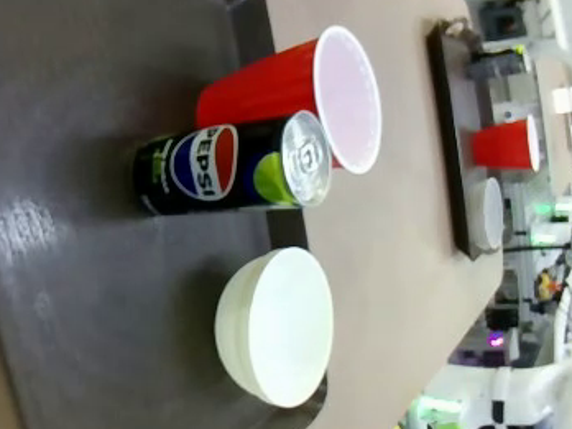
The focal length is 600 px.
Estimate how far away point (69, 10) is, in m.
0.34
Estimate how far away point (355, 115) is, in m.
0.40
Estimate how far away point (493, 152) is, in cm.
95.2
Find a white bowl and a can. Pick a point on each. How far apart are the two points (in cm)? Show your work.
White bowl: pixel (273, 326), depth ≈ 39.5 cm
Can: pixel (232, 165), depth ≈ 31.2 cm
Difference in the image plane ≈ 10.3 cm
Depth difference = 39.5 - 31.2 = 8.3 cm
Total distance = sqrt(difference in the image plane^2 + depth difference^2) = sqrt(10.3^2 + 8.3^2) = 13.2 cm
